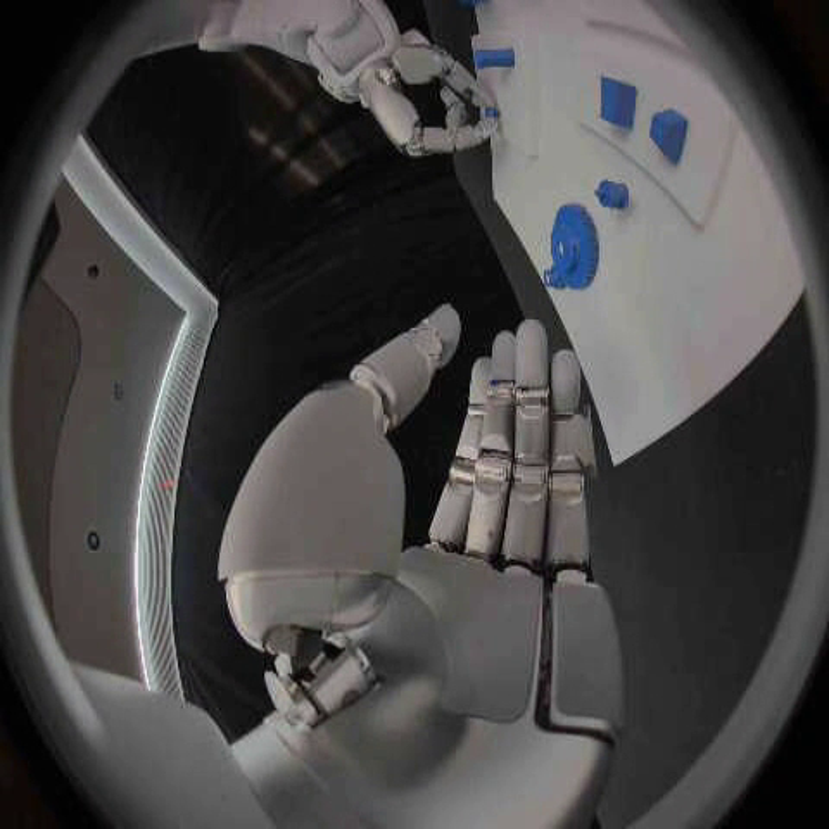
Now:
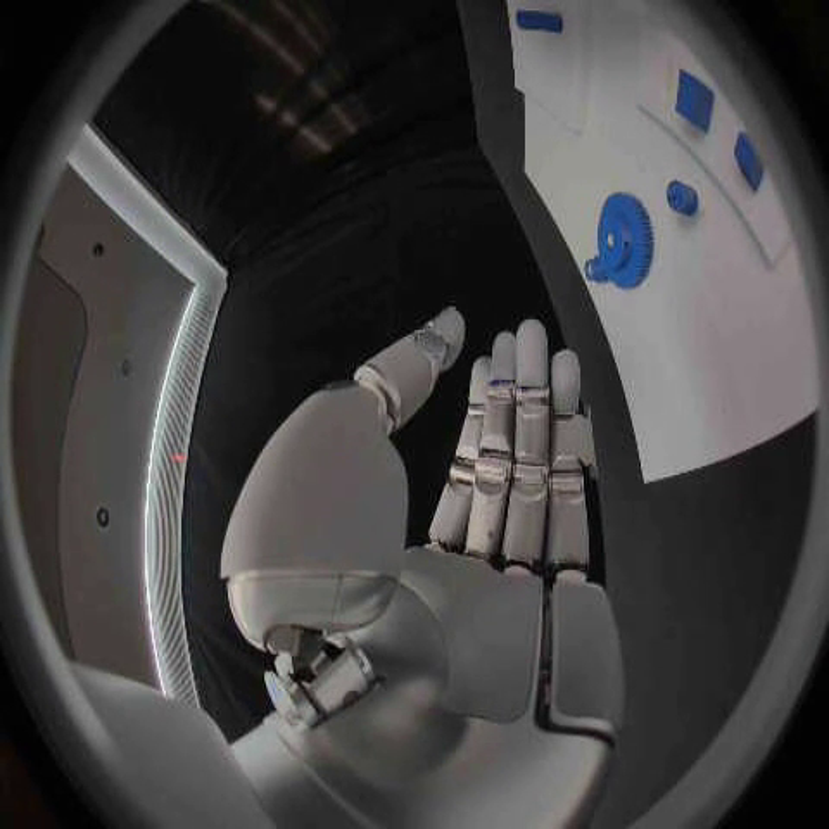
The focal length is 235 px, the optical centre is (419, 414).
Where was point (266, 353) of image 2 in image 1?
[257, 380]
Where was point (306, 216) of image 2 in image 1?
[295, 248]
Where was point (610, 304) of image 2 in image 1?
[568, 306]
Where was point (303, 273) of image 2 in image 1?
[292, 303]
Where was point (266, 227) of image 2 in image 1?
[257, 258]
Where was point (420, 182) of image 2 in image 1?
[403, 213]
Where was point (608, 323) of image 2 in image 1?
[568, 323]
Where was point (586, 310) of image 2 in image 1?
[552, 316]
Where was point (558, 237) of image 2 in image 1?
[524, 254]
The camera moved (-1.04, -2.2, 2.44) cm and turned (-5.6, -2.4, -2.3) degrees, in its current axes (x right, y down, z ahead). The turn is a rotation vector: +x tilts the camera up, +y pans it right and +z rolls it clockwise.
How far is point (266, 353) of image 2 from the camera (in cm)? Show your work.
Same point in image 1: (257, 380)
Lens distortion: too large to triangulate
Estimated depth ~ 87.1 cm
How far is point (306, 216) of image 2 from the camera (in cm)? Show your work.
Same point in image 1: (295, 248)
Lens distortion: too large to triangulate
Estimated depth ~ 102.7 cm
